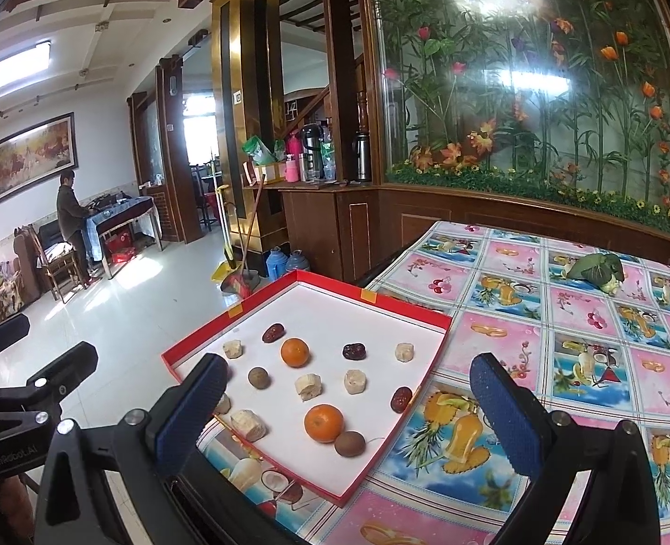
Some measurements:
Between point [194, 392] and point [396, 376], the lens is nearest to point [194, 392].
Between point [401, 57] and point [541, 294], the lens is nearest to point [541, 294].
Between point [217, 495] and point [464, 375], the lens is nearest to point [217, 495].
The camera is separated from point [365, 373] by 30.9 centimetres.
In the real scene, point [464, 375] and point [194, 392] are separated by 30.1 centimetres, point to point.
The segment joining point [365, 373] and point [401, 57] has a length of 160.8 centimetres.
